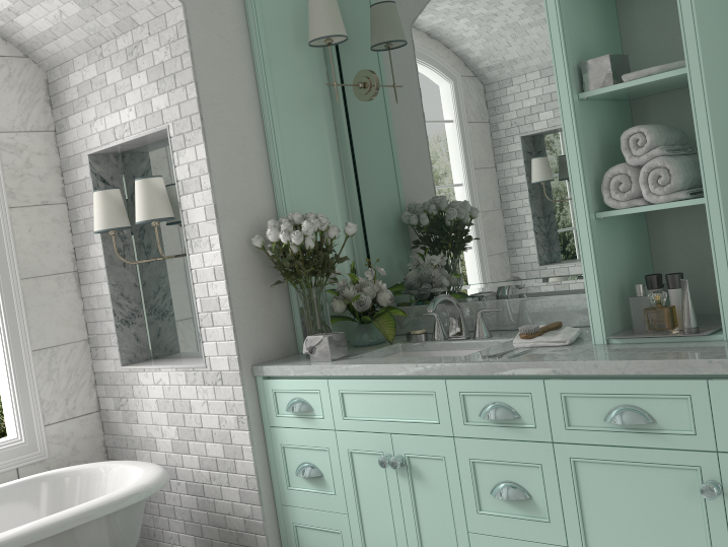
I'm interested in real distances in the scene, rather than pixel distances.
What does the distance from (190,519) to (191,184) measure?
162cm

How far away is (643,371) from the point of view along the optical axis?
2.75 meters

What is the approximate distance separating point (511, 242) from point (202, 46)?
5.21 ft

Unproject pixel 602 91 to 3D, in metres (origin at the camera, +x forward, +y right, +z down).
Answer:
(3.07, 0.80, -0.61)

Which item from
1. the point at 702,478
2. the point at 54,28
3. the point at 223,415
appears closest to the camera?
the point at 702,478

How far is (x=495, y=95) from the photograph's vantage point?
3.80m

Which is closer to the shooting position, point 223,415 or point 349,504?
point 349,504

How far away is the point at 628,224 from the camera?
3.33m

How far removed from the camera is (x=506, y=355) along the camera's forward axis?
3214 millimetres

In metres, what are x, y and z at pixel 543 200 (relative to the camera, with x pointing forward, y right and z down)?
(3.72, 0.74, -0.30)

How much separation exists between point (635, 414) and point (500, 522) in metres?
0.69

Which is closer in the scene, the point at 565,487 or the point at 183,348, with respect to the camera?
the point at 565,487

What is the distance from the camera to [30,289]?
449 centimetres

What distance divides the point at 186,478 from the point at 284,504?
609 mm

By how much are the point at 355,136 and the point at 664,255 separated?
160cm

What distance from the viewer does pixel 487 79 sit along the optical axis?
3817 mm

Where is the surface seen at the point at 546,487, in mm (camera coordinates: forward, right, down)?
(3038, 607, 715)

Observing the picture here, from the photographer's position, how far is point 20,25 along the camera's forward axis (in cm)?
435

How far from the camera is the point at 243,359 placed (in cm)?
393

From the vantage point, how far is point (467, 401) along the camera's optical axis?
321 cm

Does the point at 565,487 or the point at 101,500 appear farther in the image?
the point at 101,500

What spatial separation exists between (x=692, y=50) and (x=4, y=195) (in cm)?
325

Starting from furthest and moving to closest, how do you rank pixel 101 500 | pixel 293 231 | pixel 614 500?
1. pixel 293 231
2. pixel 101 500
3. pixel 614 500
